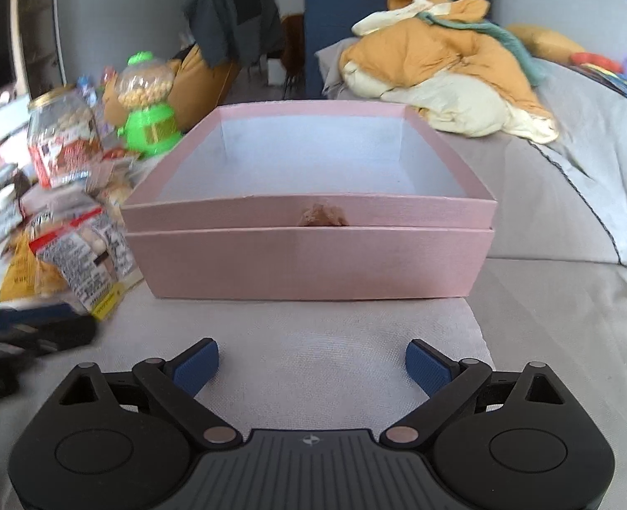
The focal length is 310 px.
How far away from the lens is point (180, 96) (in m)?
1.263

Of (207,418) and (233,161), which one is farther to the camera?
(233,161)

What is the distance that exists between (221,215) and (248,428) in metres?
0.099

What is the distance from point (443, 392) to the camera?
6.9 cm

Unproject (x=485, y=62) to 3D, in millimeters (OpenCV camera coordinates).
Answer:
(459, -525, 617)

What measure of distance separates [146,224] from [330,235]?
94 mm

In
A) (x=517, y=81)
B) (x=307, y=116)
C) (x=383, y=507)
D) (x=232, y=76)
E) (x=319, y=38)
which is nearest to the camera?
(x=383, y=507)

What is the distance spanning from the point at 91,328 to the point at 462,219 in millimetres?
215

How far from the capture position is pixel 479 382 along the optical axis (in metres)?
0.071

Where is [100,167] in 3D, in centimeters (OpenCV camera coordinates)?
(-21.1, -9.0, 24.5)

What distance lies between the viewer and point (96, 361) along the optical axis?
0.138m

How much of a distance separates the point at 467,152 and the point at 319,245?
54.1cm

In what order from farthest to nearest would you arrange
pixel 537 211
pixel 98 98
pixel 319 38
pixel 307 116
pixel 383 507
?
pixel 98 98, pixel 319 38, pixel 537 211, pixel 307 116, pixel 383 507

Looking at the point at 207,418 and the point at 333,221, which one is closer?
the point at 207,418

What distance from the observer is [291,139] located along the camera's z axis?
314 millimetres

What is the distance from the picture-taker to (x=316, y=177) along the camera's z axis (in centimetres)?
29.9

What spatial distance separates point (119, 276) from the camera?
17.7cm

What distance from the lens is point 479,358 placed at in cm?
13.9

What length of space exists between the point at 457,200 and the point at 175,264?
0.146 metres

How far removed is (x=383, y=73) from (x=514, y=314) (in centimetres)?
81.9

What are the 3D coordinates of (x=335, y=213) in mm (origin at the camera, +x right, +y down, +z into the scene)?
(10, -19, 141)

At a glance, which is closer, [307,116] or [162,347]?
[162,347]

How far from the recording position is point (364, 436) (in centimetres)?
5.2
